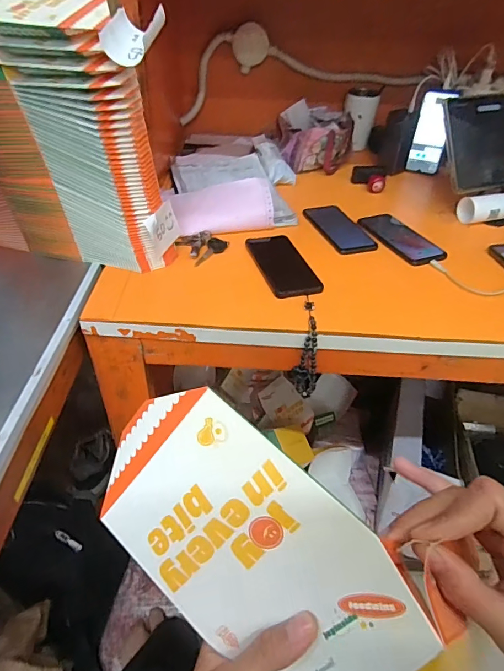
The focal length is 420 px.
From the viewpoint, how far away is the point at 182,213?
2.588 ft

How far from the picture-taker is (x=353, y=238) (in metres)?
0.76

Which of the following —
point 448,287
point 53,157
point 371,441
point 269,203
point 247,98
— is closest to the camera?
point 53,157

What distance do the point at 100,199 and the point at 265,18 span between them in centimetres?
72.0

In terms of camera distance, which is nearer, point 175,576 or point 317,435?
point 175,576

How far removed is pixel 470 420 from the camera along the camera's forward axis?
45.63 inches

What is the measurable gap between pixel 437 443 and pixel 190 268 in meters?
0.84

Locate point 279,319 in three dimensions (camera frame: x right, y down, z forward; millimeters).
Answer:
(37, -23, 591)

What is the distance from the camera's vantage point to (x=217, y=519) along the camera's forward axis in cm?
21.5

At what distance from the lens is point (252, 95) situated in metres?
1.08

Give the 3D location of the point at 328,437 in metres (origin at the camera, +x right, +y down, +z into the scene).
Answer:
(0.210, 0.284, 1.190)

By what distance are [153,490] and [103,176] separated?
464 mm

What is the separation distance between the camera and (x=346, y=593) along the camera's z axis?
0.673ft

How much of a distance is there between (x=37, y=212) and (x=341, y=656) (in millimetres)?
662

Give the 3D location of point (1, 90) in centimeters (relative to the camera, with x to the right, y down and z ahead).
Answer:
(-30.3, -29.7, 50.1)

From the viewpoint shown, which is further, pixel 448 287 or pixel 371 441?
pixel 371 441

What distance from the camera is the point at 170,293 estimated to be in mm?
616

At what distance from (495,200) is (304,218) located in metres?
0.36

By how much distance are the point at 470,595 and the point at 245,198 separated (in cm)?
69.1

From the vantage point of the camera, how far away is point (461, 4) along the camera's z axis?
949mm

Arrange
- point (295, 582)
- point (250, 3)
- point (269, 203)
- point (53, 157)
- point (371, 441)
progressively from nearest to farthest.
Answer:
point (295, 582), point (53, 157), point (269, 203), point (250, 3), point (371, 441)

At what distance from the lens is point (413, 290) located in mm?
671

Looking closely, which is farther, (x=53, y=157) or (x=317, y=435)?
(x=317, y=435)
